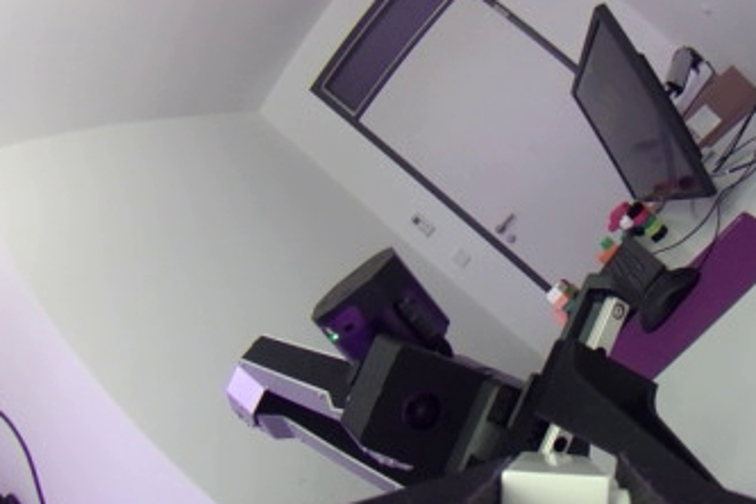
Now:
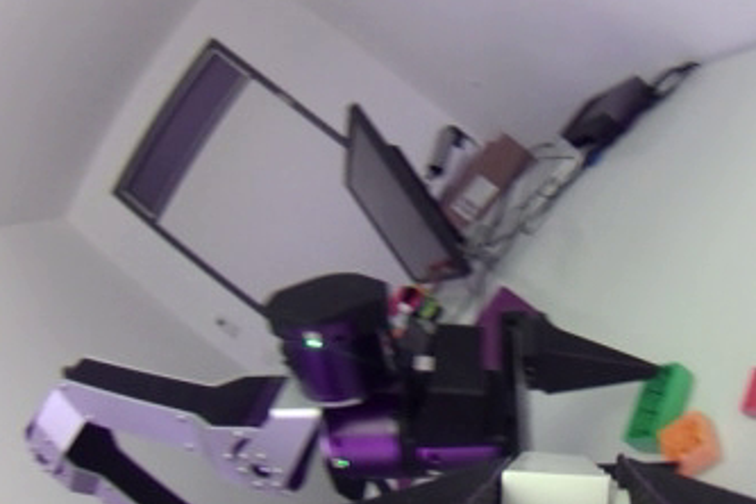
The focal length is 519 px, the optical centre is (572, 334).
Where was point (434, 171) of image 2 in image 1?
[672, 88]
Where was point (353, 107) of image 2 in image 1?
[598, 8]
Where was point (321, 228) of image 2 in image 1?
[535, 137]
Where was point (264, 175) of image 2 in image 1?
[476, 82]
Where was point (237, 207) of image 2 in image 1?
[445, 111]
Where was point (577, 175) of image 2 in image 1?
out of view
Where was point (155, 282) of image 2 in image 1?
[352, 176]
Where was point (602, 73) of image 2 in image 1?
out of view
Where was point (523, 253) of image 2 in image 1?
out of view
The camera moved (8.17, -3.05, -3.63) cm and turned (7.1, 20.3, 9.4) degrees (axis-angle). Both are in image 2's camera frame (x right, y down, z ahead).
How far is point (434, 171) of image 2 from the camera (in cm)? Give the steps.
Match in image 1: (672, 88)
Lens distortion: too large to triangulate
Depth by eye ≈ 117.5 cm
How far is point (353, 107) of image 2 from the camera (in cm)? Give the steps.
Match in image 1: (598, 8)
Lens distortion: too large to triangulate
Depth by eye ≈ 77.7 cm
